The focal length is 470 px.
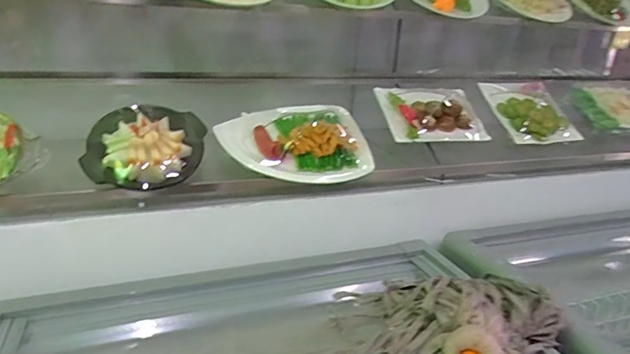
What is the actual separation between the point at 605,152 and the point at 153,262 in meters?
1.288

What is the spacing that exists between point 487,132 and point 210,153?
2.463ft

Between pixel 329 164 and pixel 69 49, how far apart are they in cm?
111.2

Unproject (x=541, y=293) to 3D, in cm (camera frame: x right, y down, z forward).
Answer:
(38.9, 20.1, 79.9)

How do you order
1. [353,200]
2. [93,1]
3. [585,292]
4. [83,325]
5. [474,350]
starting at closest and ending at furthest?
[474,350]
[83,325]
[353,200]
[93,1]
[585,292]

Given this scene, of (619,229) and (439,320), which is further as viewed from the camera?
(619,229)

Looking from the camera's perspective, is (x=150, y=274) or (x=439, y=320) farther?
(x=150, y=274)

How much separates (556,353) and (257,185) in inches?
24.97

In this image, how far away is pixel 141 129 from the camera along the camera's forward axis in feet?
3.105

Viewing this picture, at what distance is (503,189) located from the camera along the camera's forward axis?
125.3cm

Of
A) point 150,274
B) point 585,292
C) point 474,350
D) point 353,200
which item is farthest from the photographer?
point 585,292

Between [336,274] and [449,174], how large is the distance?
395 millimetres

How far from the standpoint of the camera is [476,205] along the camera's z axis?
50.76 inches

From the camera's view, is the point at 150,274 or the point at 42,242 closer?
the point at 42,242

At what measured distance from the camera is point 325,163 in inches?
41.54

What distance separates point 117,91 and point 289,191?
23.84 inches

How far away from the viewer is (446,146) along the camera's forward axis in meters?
1.231

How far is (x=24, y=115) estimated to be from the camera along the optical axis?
51.49 inches

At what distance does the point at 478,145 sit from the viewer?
125.6cm

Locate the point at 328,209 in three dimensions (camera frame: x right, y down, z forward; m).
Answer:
(0.032, 0.078, 1.103)

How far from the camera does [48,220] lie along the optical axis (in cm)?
88.5

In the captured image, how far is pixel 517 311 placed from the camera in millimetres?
784

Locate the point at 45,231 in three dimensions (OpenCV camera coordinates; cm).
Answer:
(-51.5, 10.5, 88.7)
